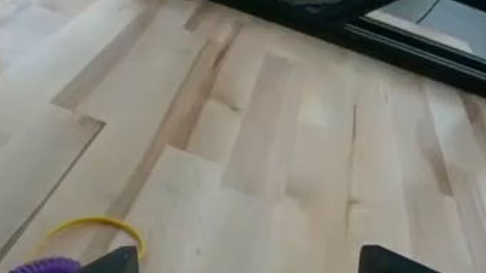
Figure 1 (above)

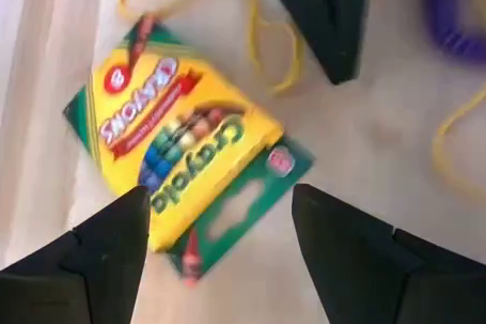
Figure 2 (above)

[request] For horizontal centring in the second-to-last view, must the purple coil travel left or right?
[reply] right
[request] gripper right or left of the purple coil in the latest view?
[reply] left
